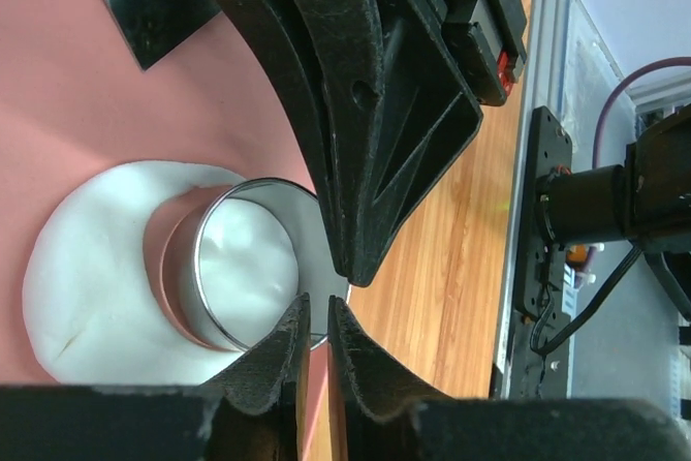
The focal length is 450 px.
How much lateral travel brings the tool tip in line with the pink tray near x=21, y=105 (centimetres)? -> Left by 10.1 centimetres.
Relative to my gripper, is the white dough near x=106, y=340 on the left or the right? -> Left.
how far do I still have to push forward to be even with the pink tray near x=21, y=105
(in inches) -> Around 2.1 inches.
